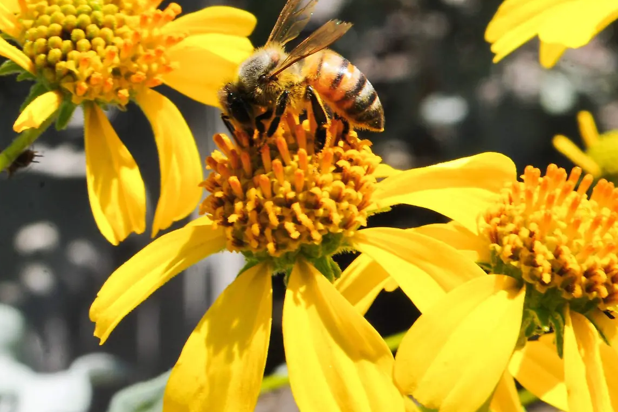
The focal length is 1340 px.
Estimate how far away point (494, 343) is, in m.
0.087
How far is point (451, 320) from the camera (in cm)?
8.7
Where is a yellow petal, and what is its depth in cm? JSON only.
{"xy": [461, 347], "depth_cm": 8.6}
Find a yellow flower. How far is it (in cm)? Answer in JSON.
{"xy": [108, 69], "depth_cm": 10.5}
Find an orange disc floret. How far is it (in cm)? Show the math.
Location: (291, 190)
Edges: (200, 206), (373, 177)
Span in the image = √((373 - 200)² + (206 - 177)²) = 175 px
Actual span ≈ 1.3 cm
Depth = focal length · actual span / span in the image = 1340 · 1.3 / 175 = 10.0 cm
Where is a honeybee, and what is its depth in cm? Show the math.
Location: (300, 78)
Edges: (218, 94), (354, 66)
Span in the image = √((354 - 218)² + (94 - 66)²) = 139 px
Actual span ≈ 1.1 cm
Depth = focal length · actual span / span in the image = 1340 · 1.1 / 139 = 10.6 cm
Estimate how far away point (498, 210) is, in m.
0.095
